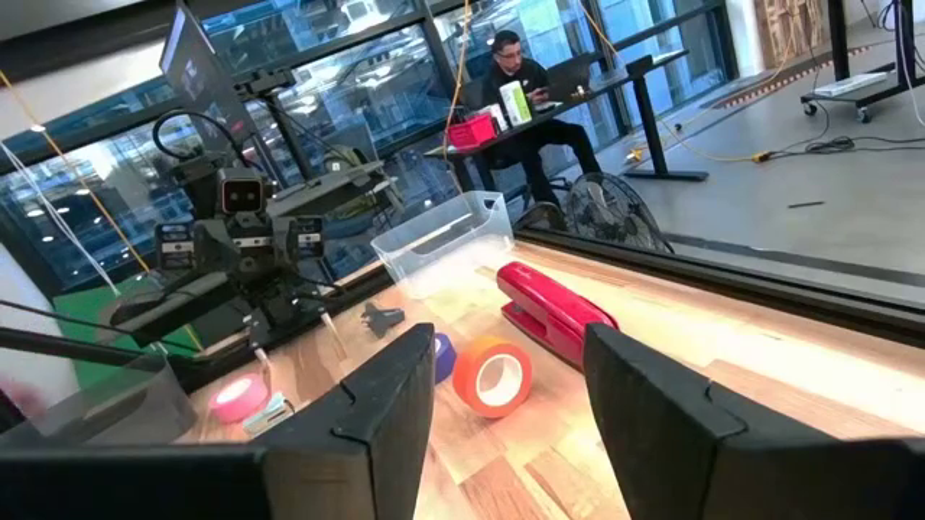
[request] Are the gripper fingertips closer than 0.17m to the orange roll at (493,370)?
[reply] No
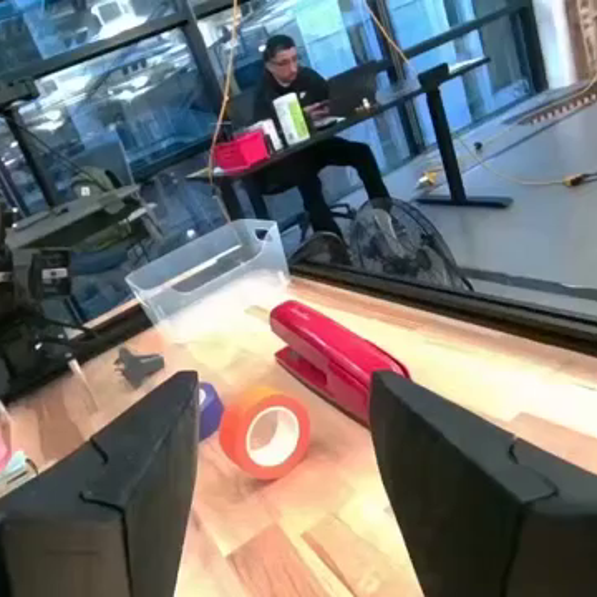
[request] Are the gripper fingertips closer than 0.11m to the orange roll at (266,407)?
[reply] No
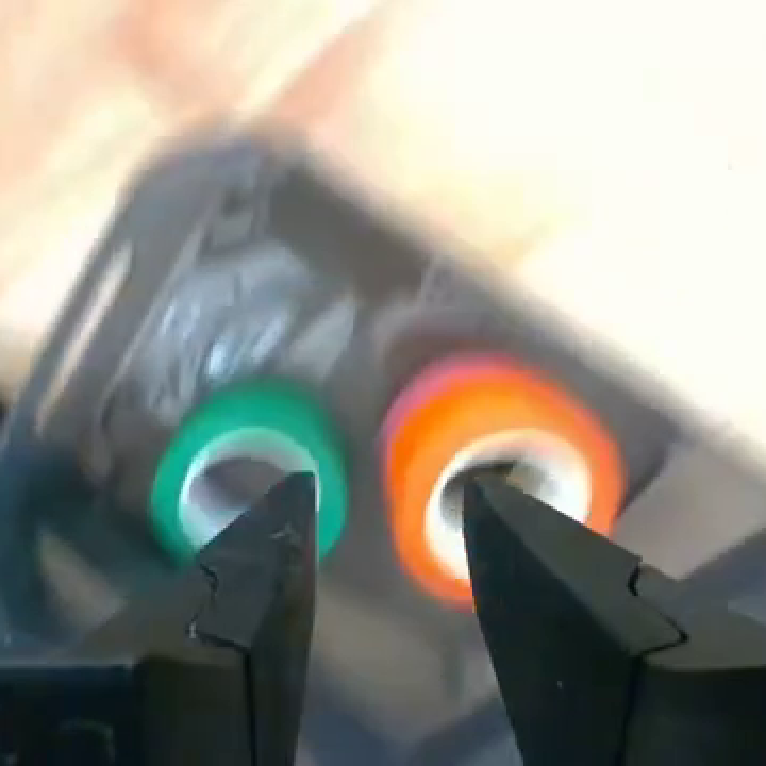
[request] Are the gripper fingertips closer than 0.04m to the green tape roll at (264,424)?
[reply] No
